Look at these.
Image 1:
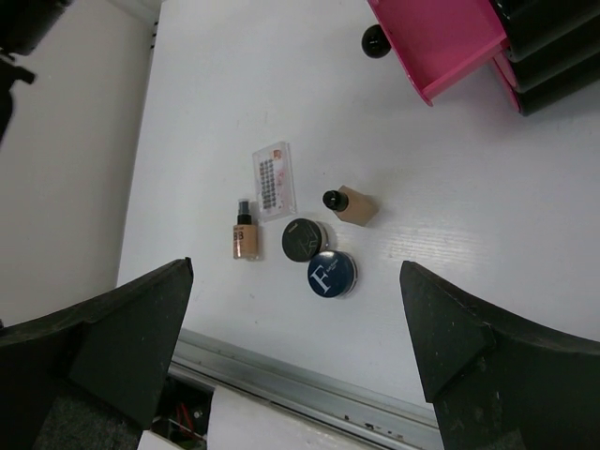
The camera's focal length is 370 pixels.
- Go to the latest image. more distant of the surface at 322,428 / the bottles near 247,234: the bottles near 247,234
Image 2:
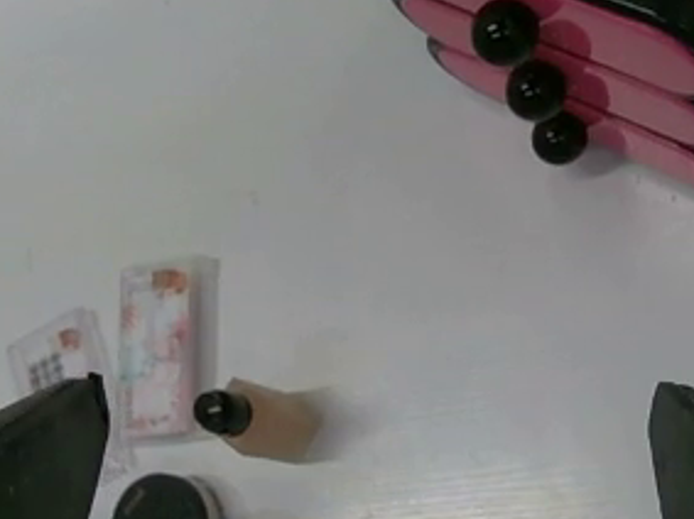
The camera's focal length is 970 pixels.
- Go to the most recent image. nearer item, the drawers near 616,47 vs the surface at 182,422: the drawers near 616,47
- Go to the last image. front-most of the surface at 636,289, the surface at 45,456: the surface at 45,456
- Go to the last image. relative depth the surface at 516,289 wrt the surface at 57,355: -12.1 cm
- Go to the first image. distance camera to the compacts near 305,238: 50.9 cm
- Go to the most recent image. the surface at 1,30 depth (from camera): 77.5 cm
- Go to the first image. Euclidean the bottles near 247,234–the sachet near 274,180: 9.7 cm
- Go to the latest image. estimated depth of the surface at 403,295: 57.1 cm
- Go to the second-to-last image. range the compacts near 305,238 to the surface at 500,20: 33.0 cm
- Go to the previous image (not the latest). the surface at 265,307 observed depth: 56.5 cm
